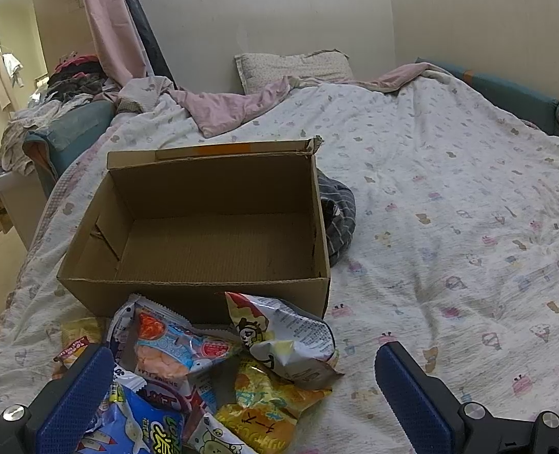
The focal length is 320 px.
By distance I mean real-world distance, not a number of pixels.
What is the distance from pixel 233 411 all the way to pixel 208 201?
0.299 m

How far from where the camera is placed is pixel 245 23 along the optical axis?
1.505 metres

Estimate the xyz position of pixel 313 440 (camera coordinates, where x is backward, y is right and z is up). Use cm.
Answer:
(-20.6, 3.2, -16.5)

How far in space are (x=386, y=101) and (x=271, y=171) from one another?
3.042 feet

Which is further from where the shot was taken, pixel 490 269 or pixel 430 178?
pixel 430 178

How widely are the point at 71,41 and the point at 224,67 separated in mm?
883

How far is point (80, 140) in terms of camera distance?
0.661 meters

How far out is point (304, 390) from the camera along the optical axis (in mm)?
221

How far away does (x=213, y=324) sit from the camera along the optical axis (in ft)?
1.011

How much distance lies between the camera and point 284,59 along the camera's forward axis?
1574mm

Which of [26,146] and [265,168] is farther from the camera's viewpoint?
[26,146]

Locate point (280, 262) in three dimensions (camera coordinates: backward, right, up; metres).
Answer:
(-0.397, 0.001, -0.045)

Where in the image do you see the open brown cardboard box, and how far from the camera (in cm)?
(201, 227), 44.5 cm

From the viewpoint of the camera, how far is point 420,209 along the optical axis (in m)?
0.471

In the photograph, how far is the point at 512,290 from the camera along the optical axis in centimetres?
31.4

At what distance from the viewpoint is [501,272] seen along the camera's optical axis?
34.1cm

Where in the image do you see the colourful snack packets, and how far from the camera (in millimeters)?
[201, 391], 243 millimeters

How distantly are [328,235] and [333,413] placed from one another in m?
0.227

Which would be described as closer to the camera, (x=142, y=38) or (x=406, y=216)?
(x=406, y=216)
